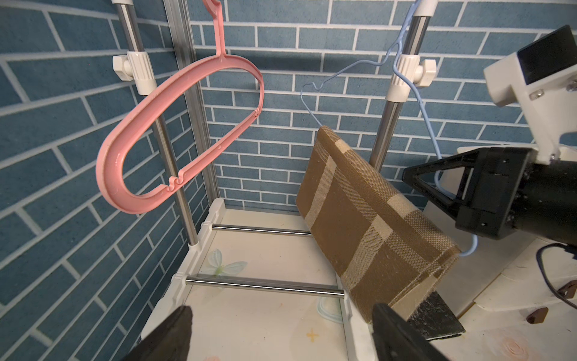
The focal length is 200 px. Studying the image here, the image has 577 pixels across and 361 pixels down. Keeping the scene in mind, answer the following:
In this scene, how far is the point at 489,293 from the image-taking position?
347mm

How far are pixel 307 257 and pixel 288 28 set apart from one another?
0.50m

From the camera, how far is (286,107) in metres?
0.53

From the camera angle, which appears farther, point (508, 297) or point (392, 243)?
point (508, 297)

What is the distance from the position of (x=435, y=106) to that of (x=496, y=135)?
0.17m

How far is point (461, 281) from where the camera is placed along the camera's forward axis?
1.276 feet

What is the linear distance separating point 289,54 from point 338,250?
41.8cm

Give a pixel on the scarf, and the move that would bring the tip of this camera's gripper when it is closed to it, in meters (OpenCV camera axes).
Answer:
[368,218], offset (0.134, -0.013, 0.219)

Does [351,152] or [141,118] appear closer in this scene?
[141,118]

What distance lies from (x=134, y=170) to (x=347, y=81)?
1.592 feet

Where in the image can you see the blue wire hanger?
(418,100)

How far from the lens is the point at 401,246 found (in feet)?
0.88

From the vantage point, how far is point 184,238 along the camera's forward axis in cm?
55.5

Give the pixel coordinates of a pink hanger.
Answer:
(107, 165)

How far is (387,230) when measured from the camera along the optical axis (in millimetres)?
283

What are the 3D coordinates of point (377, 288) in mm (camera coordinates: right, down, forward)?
(148, 139, 314)

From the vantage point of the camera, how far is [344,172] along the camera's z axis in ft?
1.15

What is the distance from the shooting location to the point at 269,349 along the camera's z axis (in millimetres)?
366

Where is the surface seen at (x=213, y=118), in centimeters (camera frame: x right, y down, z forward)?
(-19.3, -19.7, 56.5)
